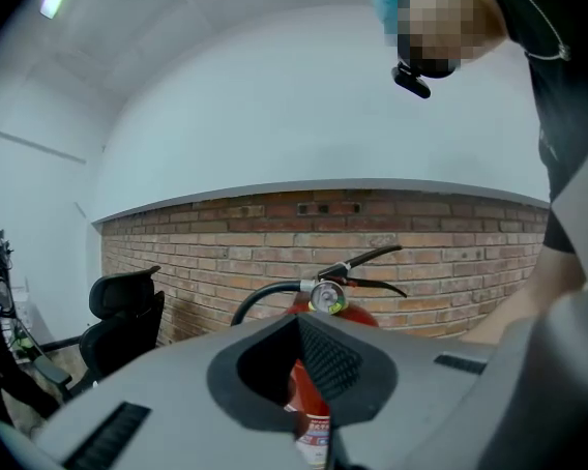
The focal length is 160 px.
Q: Estimate the distance that separates the surface at column 322, row 237 and the red brick wall @ column 193, row 250. I need it in centimeters. Round it. Number only.
A: 62
Q: So how far is the surface at column 205, row 208 from the surface at column 296, row 174, in centimeters? Round it. Number only.
A: 50
Q: whats closer to the camera the surface at column 384, row 152 or the red brick wall @ column 193, row 250
A: surface at column 384, row 152
Q: I'd like to know the distance between the surface at column 231, row 270 and the surface at column 404, row 343. I need it in centimeters. Round it. Number only.
A: 67
Q: How far does the camera sit from the surface at column 205, row 208, in centimeters? Round it. Number only.
A: 69
Q: Camera-to-surface at column 296, row 174 range, in centimeters? Round it. Number only.
A: 44
